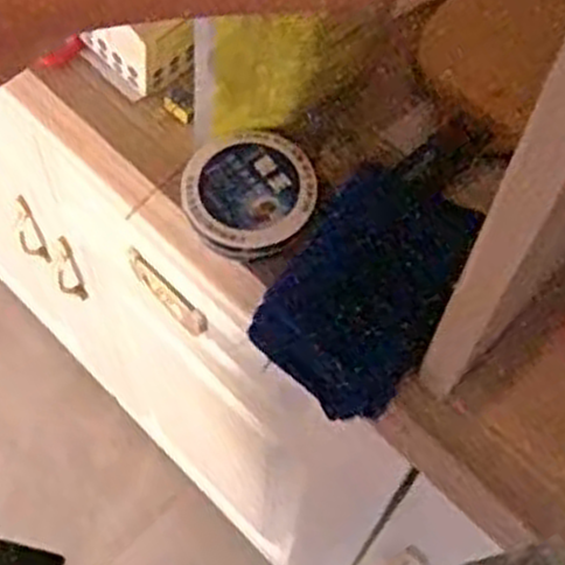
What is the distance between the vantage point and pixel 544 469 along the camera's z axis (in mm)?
482

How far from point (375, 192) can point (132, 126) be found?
0.608ft

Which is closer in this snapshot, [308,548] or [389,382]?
[389,382]

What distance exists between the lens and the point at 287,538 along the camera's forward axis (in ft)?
3.830

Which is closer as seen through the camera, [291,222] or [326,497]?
[291,222]

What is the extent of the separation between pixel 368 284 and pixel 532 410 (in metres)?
0.106

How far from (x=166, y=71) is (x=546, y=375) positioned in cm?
28.1

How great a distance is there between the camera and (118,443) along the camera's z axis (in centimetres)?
148.1

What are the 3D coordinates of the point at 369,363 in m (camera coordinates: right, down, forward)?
(0.045, 0.042, 0.495)

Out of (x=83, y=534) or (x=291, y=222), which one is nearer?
(x=291, y=222)

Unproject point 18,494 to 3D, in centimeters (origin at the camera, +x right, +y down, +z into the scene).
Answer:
(-41.5, 33.0, 147.8)

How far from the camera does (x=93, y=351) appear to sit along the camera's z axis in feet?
3.959

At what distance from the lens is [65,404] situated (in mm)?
1505

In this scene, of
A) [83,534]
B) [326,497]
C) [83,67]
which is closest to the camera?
[83,67]

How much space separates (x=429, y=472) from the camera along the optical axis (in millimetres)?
500

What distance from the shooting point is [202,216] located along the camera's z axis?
505 mm

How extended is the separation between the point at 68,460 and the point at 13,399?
13.7 centimetres

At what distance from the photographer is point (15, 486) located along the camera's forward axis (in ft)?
4.865

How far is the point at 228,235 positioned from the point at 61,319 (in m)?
0.777

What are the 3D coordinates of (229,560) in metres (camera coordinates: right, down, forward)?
(-0.079, 0.405, 1.402)

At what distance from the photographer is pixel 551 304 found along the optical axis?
51.1 cm

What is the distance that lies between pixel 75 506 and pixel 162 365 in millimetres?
408

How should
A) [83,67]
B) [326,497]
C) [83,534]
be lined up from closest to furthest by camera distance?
[83,67]
[326,497]
[83,534]
